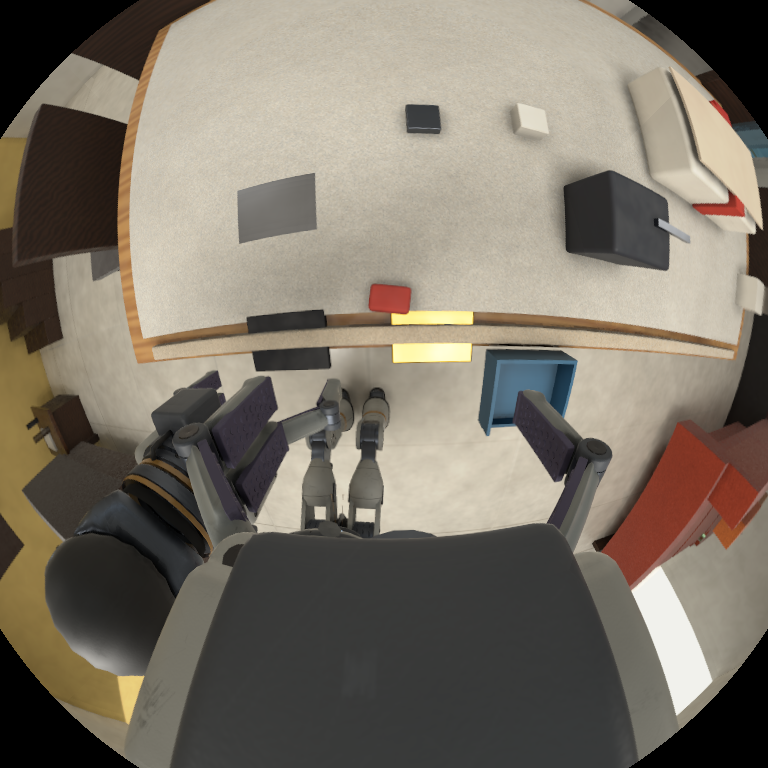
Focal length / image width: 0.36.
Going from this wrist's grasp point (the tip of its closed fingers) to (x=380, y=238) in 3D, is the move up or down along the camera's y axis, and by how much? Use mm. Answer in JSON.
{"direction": "up", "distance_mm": 223}

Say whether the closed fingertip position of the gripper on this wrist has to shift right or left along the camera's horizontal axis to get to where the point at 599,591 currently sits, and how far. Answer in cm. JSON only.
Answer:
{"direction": "right", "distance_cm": 2.7}

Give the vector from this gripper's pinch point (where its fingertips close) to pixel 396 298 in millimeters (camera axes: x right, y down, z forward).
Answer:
(11, -134, 242)

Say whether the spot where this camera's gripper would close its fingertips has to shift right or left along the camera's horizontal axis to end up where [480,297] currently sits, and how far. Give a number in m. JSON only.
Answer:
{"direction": "right", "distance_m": 0.140}

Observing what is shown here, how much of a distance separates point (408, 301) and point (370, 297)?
54 mm

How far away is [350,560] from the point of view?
0.062 ft

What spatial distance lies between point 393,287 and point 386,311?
0.036m

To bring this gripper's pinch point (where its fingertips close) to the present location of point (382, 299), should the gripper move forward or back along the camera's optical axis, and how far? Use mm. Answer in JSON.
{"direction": "forward", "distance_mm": 243}

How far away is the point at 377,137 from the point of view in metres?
0.289

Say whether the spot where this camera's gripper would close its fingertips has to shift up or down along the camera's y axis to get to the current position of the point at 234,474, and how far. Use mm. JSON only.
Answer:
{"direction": "down", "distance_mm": 24}

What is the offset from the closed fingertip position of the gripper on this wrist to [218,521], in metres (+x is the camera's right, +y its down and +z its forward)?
(-0.045, 0.018, -0.082)

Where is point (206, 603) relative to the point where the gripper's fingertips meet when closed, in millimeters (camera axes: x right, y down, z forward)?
(-35, 22, -105)

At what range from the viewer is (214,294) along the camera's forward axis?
392mm

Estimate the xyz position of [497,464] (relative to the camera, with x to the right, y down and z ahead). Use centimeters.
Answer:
(64.8, 45.9, 143.0)

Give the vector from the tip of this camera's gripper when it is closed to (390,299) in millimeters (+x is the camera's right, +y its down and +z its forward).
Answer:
(2, -133, 243)

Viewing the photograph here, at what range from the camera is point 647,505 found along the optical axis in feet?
4.146

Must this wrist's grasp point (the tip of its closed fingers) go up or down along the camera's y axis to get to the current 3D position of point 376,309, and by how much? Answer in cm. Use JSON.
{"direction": "up", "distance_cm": 11.9}

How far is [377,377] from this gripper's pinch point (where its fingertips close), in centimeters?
110.9

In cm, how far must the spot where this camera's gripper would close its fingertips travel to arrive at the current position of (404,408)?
117.5

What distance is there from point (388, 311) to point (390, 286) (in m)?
0.036
